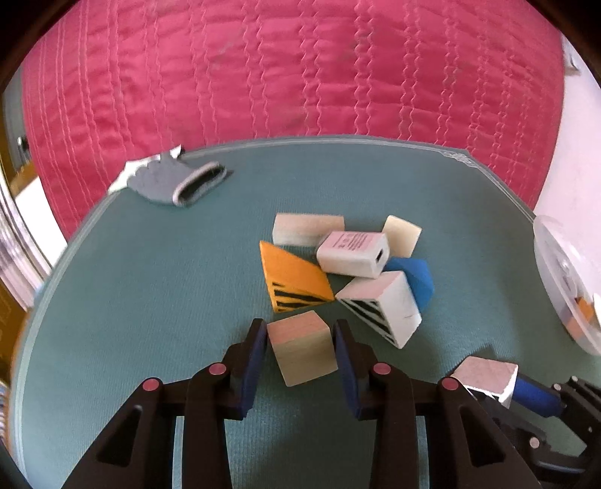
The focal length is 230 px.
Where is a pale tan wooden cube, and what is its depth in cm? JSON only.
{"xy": [302, 352], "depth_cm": 11.1}
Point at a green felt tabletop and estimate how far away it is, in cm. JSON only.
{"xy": [150, 301], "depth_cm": 15.8}
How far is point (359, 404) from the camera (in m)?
0.07
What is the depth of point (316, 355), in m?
0.11
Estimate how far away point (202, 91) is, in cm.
31.5
